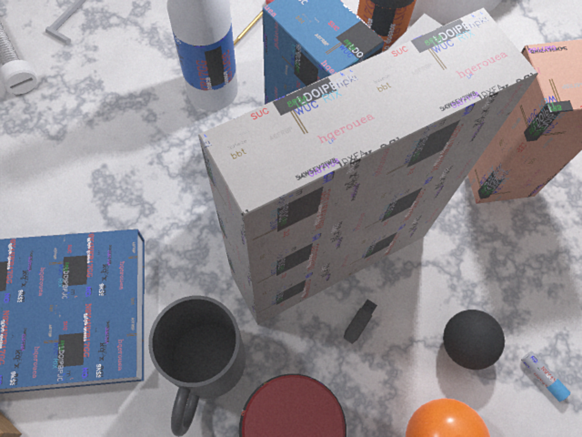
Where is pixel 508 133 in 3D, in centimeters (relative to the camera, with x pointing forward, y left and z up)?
(53.4, -20.3, 7.9)

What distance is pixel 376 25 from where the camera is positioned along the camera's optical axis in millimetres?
630

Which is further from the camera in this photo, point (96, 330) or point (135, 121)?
point (135, 121)

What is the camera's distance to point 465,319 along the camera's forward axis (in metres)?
0.532

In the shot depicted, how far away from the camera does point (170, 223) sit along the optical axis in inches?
24.05

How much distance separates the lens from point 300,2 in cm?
51.6

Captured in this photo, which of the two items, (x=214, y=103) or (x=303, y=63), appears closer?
(x=303, y=63)

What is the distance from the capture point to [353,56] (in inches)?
19.49

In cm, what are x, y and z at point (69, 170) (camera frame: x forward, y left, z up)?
(63.1, 24.4, 5.3)

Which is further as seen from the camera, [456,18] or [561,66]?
[456,18]

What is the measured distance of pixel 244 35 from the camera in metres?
0.695

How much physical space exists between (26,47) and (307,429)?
0.561 meters

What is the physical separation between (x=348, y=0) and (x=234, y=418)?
1.708 feet

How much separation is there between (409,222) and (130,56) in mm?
399

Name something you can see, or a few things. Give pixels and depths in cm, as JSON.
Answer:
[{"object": "USB stick", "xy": [359, 321], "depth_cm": 56.9}, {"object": "ball", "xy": [474, 340], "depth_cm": 51.8}]

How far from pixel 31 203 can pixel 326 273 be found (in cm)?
33.1

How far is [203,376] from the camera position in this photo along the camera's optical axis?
21.60 inches

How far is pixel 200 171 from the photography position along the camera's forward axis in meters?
0.635
